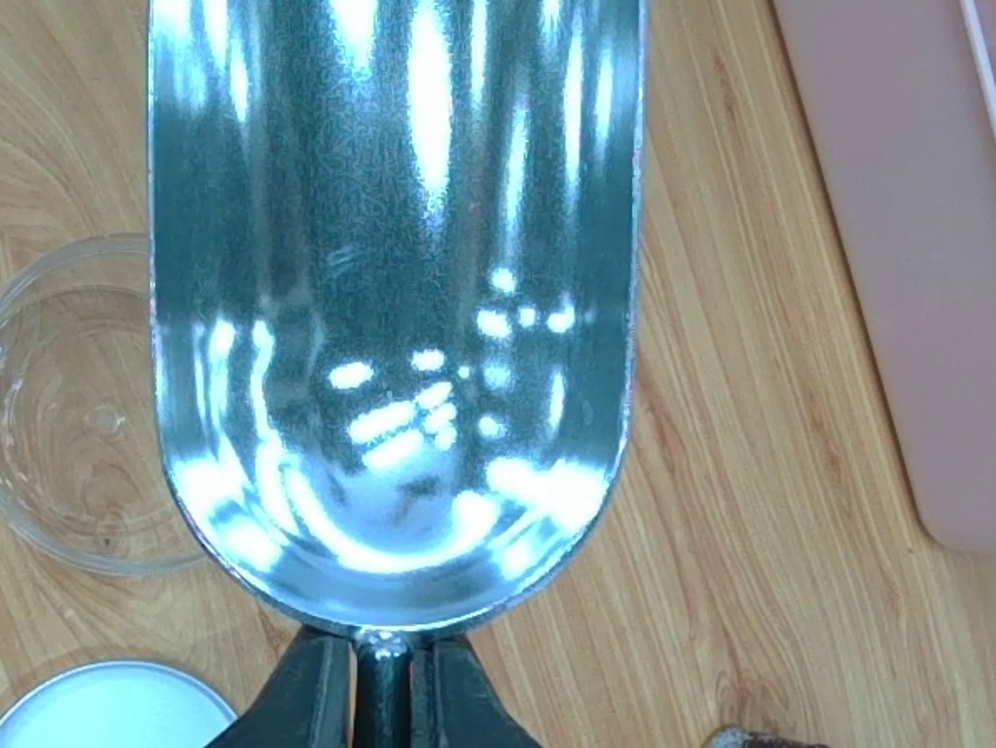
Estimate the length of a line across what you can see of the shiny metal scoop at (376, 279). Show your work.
Real size ~ 5.1 cm
Edge pixels: (154, 279), (636, 279)
Size in the image = 636 - 154 = 482 px
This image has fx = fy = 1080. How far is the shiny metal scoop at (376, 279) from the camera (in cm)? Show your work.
Distance = focal length * real size / size in the image = 1080 * 5.1 / 482 = 11.4 cm
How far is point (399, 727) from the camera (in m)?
0.111
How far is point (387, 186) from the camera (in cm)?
11.0
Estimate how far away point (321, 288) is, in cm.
11.2
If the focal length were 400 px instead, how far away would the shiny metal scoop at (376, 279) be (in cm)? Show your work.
Distance = focal length * real size / size in the image = 400 * 5.1 / 482 = 4.2 cm
